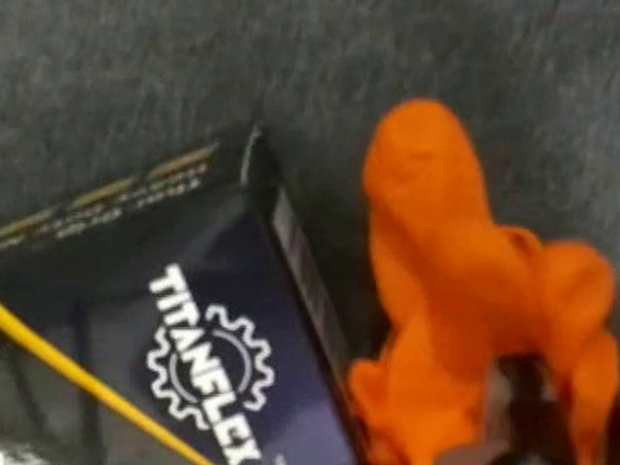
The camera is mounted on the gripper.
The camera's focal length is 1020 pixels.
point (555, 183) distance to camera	22 centimeters
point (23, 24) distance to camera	22 centimeters
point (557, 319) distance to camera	16 centimeters
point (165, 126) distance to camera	22 centimeters
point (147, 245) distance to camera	17 centimeters
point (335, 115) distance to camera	22 centimeters
